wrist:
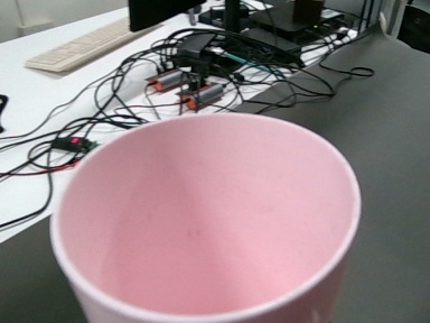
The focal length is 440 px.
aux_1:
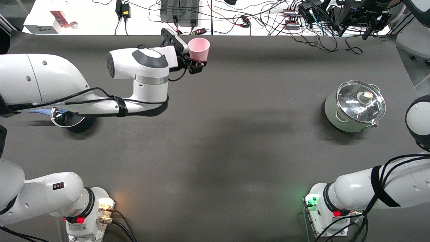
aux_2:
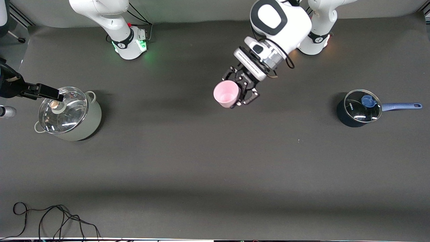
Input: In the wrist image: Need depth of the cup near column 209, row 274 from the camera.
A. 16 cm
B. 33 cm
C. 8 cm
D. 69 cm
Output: A. 16 cm
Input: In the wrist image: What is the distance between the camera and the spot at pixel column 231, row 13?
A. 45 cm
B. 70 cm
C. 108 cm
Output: C. 108 cm
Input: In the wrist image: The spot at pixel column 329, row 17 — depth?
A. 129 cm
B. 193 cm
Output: A. 129 cm
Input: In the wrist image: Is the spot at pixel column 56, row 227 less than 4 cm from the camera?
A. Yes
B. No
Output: B. No
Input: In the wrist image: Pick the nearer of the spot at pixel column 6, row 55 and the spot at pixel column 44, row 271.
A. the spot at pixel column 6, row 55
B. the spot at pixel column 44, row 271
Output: B. the spot at pixel column 44, row 271
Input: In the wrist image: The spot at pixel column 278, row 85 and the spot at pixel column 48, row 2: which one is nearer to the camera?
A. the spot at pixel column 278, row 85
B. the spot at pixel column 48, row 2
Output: A. the spot at pixel column 278, row 85
